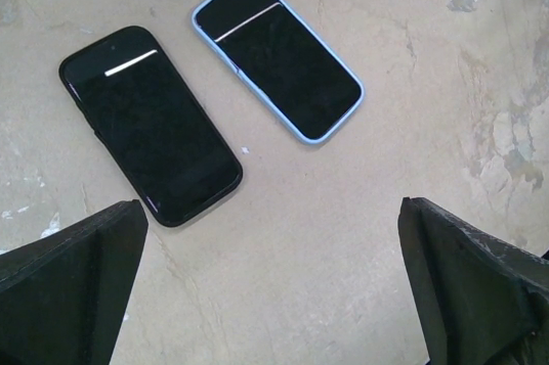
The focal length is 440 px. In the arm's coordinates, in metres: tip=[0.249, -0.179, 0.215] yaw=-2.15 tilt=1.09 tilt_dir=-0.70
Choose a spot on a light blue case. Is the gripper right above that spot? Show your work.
Light blue case: at (215, 48)
Going straight down, the gripper lands at: (221, 227)
Offset right in the image ≈ -0.013 m
Offset up in the image ≈ 0.142 m
Image right, in the arm's axes = (cos(yaw), sin(yaw)) = (cos(-2.15), sin(-2.15)) = (-0.547, -0.837)
Image up, in the arm's axes = (-sin(yaw), cos(yaw)) = (0.837, -0.547)
Move = offset right · image right + offset up · image up = -0.013 · (-0.547, -0.837) + 0.142 · (0.837, -0.547) = (0.126, -0.067) m
New position = tip + move = (0.249, -0.179) + (0.126, -0.067) = (0.375, -0.246) m
Distance to move = √(0.126² + (-0.067)²) = 0.143 m
Lined up (within 0.02 m)? 0.143 ≥ 0.02, so no
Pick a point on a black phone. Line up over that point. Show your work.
Black phone: at (155, 130)
Going straight down, the gripper lands at: (221, 227)
Offset right in the image ≈ -0.055 m
Offset up in the image ≈ 0.071 m
Image right, in the arm's axes = (cos(yaw), sin(yaw)) = (cos(-2.15), sin(-2.15)) = (-0.547, -0.837)
Image up, in the arm's axes = (-sin(yaw), cos(yaw)) = (0.837, -0.547)
Move = offset right · image right + offset up · image up = -0.055 · (-0.547, -0.837) + 0.071 · (0.837, -0.547) = (0.090, 0.007) m
New position = tip + move = (0.249, -0.179) + (0.090, 0.007) = (0.339, -0.172) m
Distance to move = √(0.090² + 0.007²) = 0.090 m
Already lined up (within 0.02 m)? 0.090 ≥ 0.02, so no
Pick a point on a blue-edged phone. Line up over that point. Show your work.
Blue-edged phone: at (258, 35)
Going straight down, the gripper lands at: (221, 227)
Offset right in the image ≈ 0.022 m
Offset up in the image ≈ 0.158 m
Image right, in the arm's axes = (cos(yaw), sin(yaw)) = (cos(-2.15), sin(-2.15)) = (-0.547, -0.837)
Image up, in the arm's axes = (-sin(yaw), cos(yaw)) = (0.837, -0.547)
Move = offset right · image right + offset up · image up = 0.022 · (-0.547, -0.837) + 0.158 · (0.837, -0.547) = (0.120, -0.105) m
New position = tip + move = (0.249, -0.179) + (0.120, -0.105) = (0.369, -0.284) m
Distance to move = √(0.120² + (-0.105)²) = 0.159 m
Already lined up (within 0.02 m)? 0.159 ≥ 0.02, so no
